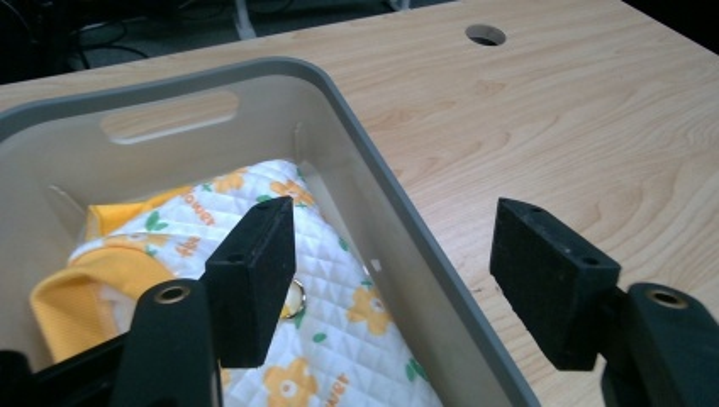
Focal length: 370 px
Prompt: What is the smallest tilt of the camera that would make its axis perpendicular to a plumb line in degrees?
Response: 54 degrees

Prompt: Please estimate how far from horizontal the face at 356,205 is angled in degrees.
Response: 86 degrees

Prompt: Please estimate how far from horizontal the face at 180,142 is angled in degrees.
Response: 81 degrees

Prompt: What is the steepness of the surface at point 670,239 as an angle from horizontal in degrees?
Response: 0 degrees

